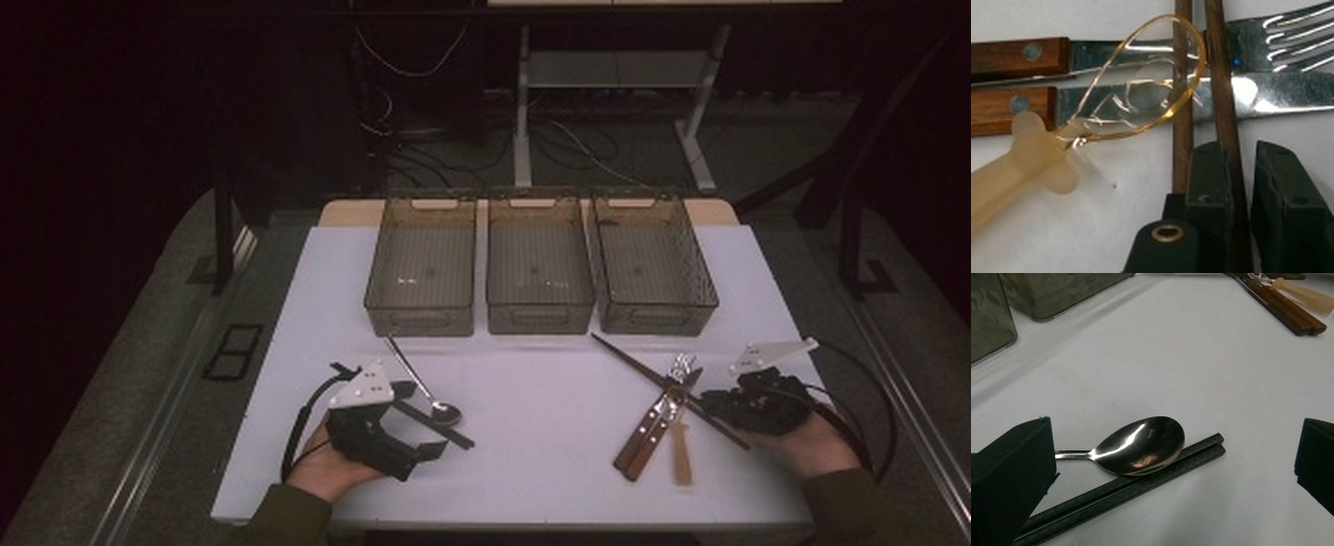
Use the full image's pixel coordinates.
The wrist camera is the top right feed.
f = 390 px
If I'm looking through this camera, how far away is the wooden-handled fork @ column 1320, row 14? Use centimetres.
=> About 12.4 centimetres.
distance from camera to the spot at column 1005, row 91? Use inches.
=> About 4.8 inches.
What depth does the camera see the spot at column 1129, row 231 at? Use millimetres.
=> About 114 millimetres.
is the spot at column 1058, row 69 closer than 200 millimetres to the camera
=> Yes.
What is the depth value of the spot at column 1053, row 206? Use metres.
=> About 0.120 metres.
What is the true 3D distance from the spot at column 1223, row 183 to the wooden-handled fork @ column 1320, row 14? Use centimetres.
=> About 8.1 centimetres.
